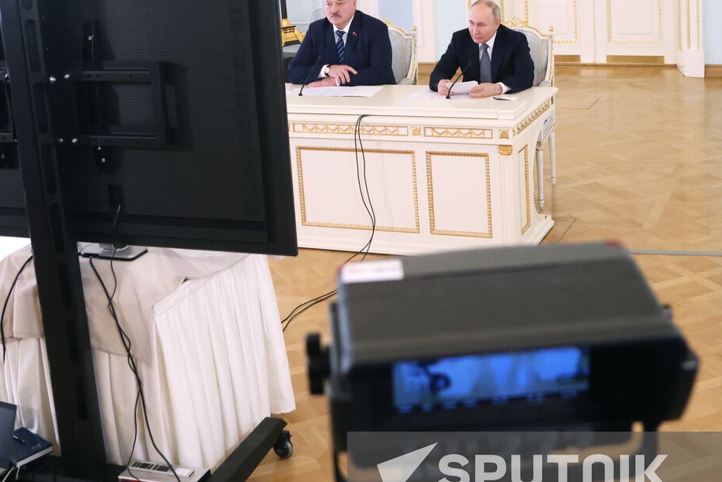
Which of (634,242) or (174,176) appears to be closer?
(174,176)

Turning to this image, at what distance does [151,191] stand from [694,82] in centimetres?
746

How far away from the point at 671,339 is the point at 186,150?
2.01m

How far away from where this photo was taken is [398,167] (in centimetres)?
568

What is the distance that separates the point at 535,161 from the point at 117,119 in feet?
10.7

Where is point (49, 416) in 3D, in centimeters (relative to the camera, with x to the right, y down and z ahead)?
(-110, 62, 377)

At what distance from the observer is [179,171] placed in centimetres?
304

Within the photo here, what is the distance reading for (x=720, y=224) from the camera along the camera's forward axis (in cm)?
599

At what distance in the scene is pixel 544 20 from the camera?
1068 cm

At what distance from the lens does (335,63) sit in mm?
6400

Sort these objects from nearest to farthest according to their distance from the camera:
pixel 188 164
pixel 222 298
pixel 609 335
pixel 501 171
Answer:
pixel 609 335
pixel 188 164
pixel 222 298
pixel 501 171

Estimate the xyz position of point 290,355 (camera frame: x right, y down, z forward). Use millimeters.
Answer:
(-311, 502, 4705)

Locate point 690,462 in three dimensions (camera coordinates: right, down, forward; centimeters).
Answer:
(110, 74, 365)

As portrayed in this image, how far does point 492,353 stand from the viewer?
121cm

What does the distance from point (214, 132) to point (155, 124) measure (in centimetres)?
18

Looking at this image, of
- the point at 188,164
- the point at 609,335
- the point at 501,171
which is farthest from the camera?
the point at 501,171

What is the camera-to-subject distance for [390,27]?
6765mm

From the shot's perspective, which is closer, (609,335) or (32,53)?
(609,335)

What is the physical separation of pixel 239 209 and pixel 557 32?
27.1 feet

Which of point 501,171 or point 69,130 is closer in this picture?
point 69,130

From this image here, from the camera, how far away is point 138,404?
3525 millimetres

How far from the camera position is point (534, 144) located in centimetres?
582

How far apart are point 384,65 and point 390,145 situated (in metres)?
0.85
